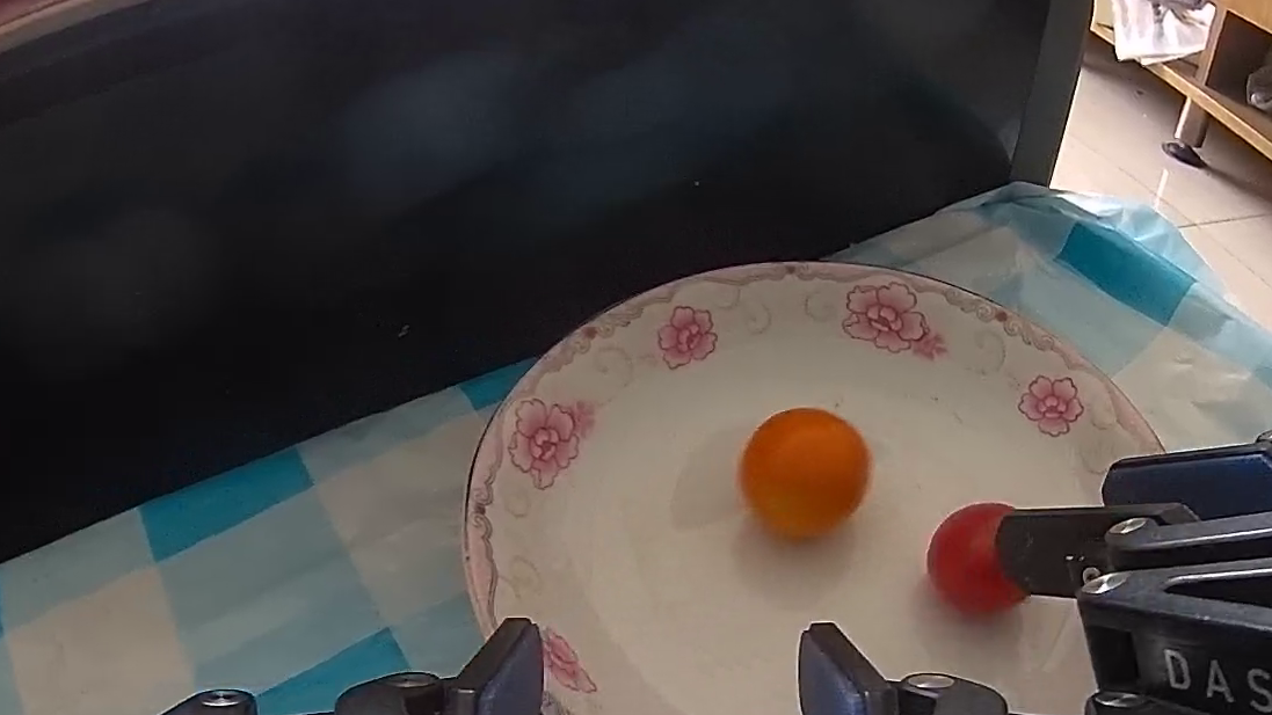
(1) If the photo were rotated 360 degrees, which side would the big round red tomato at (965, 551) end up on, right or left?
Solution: right
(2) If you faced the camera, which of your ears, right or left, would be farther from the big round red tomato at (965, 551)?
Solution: right
